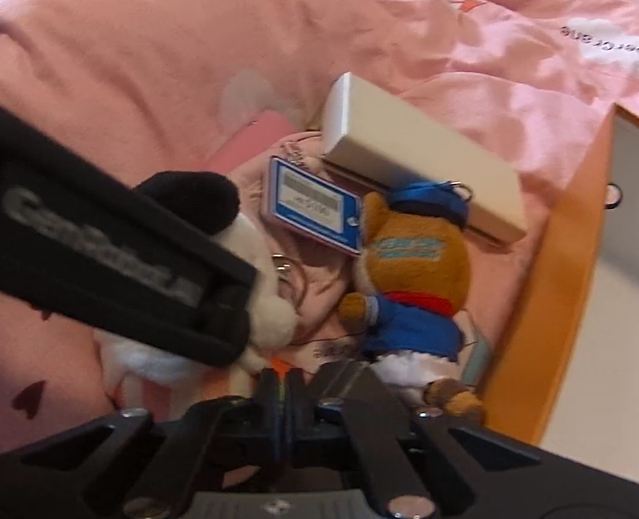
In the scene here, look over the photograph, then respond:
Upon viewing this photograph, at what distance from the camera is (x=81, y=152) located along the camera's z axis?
0.188 m

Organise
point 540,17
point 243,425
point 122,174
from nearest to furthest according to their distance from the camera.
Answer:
1. point 243,425
2. point 122,174
3. point 540,17

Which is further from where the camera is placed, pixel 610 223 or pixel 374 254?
pixel 610 223

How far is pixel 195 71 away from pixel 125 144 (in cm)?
6.8

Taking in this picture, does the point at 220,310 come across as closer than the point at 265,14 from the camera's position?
Yes

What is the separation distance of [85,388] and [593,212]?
22.8 cm

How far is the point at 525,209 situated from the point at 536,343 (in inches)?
6.88

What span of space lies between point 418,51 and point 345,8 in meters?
0.089

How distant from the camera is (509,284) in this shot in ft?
0.916

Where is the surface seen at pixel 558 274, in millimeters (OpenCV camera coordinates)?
(116, 7, 195)

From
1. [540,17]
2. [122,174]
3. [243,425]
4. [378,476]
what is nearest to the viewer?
[378,476]

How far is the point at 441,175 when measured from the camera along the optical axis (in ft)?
0.836

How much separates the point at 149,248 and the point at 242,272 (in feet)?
0.067

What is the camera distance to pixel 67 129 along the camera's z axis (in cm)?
18.4

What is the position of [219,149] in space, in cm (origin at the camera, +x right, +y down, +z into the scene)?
(-6.1, -6.9, 26.7)

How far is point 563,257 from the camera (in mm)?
204

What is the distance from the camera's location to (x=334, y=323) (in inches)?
9.49

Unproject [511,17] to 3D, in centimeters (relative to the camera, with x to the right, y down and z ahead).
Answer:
(26.0, -31.8, 48.8)

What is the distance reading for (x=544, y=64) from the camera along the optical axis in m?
0.422

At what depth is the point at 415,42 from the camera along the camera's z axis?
38.9 centimetres

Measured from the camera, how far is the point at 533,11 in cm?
53.1

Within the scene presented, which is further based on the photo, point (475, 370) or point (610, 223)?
point (610, 223)

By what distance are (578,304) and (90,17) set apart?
26.9 cm
